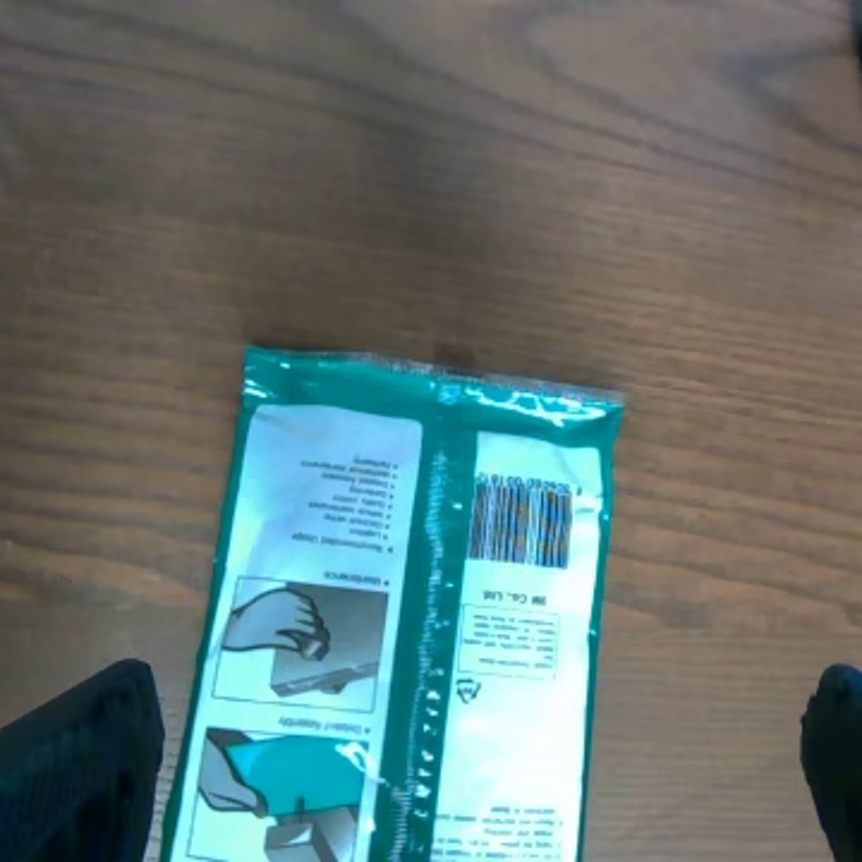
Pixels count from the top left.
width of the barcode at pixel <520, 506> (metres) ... 0.035
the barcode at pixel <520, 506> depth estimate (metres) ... 0.277
